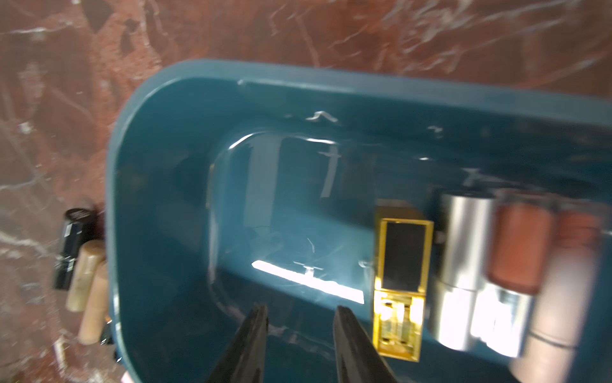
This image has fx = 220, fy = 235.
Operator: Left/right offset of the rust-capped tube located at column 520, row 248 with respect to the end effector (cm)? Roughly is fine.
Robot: 10 cm to the right
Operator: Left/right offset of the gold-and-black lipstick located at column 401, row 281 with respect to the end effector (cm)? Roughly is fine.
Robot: 5 cm to the right
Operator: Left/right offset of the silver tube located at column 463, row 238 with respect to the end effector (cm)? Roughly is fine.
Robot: 8 cm to the right
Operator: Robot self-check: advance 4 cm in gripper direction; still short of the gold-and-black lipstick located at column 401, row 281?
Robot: no
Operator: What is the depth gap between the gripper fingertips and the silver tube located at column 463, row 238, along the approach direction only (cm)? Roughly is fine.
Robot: 2 cm
